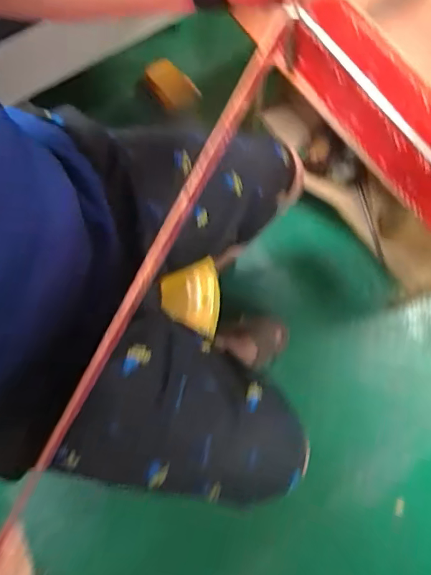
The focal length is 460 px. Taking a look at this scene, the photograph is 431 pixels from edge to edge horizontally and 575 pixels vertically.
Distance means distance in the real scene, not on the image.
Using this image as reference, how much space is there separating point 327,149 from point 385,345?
0.52 m

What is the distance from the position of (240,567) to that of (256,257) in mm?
717

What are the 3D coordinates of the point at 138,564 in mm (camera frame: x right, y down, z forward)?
(-171, 629, 1168)

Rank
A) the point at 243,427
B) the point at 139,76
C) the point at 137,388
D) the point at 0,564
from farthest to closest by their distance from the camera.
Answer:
the point at 139,76 → the point at 243,427 → the point at 137,388 → the point at 0,564

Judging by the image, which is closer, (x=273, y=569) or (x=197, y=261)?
(x=197, y=261)

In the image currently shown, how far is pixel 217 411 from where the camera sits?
1.811 feet

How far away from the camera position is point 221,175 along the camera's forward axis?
2.042ft

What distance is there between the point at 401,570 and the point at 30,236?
1160mm

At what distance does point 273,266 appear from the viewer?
1192 millimetres

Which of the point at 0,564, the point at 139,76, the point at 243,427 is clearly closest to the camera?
the point at 0,564

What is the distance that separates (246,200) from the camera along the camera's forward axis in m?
0.66

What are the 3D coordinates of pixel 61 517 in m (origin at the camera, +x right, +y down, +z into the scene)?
(-0.365, 0.547, 1.234)

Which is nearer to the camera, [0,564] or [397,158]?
[0,564]

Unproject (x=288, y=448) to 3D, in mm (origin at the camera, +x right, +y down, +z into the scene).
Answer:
(94, 201, 604)

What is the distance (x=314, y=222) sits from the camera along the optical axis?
3.890 ft

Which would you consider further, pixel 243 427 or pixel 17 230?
pixel 243 427

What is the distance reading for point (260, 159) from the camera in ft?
2.19

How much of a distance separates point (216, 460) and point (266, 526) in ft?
2.37

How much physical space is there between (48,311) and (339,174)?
28.76 inches

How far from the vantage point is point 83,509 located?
124.6 centimetres

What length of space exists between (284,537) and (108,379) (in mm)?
849

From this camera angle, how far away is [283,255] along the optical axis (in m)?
1.19

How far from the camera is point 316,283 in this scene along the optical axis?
46.14 inches
